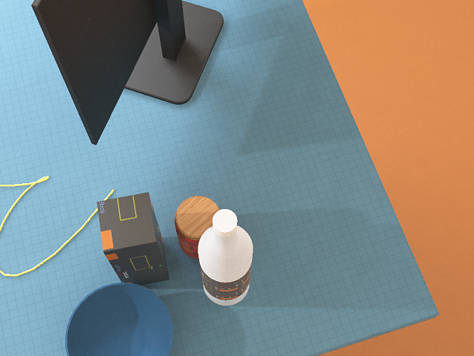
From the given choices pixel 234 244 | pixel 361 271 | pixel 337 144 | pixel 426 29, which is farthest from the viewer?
pixel 426 29

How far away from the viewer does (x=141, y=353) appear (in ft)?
3.34

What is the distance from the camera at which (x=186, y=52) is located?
4.045ft

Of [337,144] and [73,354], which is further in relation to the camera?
[337,144]

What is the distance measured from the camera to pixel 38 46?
124.7 centimetres

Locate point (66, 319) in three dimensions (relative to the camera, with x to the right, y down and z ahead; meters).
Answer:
(-0.273, 0.226, 1.041)

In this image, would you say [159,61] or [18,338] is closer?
[18,338]

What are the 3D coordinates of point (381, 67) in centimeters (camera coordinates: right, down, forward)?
(46.0, -35.4, 207.9)

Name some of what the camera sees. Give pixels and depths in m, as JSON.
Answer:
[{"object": "jar", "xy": [193, 222], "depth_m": 0.991}]

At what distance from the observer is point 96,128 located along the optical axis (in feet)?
3.33

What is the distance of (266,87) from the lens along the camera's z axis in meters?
1.22

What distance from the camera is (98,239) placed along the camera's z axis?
1094 millimetres

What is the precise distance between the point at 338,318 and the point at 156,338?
292 mm

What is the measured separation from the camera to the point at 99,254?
1.08 metres

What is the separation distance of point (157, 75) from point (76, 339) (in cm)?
49.7

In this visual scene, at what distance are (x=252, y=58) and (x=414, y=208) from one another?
86.8 centimetres

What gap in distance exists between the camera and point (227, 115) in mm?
1191

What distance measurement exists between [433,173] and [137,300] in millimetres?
1186
